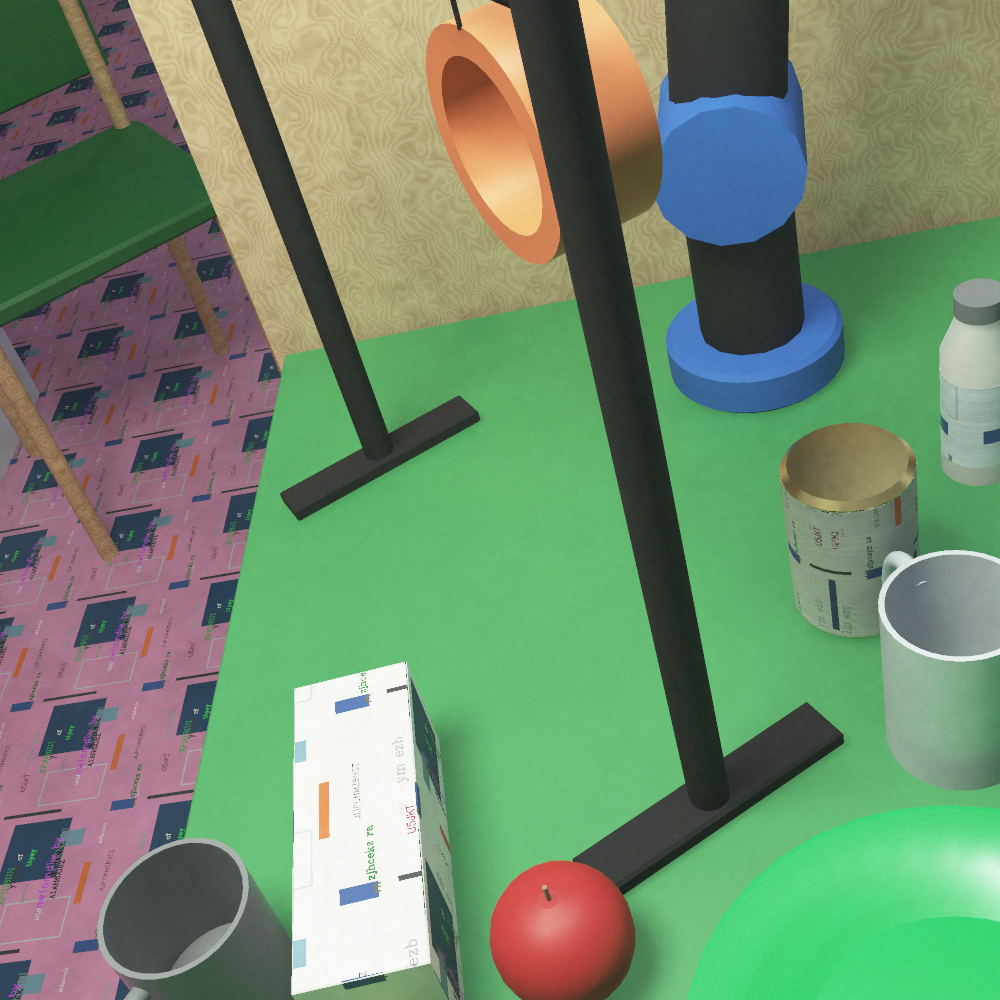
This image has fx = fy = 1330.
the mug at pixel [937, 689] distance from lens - 649 millimetres
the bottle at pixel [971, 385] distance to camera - 806 millimetres
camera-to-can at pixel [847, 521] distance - 721 millimetres
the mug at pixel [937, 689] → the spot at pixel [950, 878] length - 93 millimetres
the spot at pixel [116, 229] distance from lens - 1900 millimetres
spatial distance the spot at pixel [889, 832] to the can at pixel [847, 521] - 164 millimetres
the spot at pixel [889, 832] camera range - 670 millimetres
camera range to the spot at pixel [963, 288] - 794 millimetres
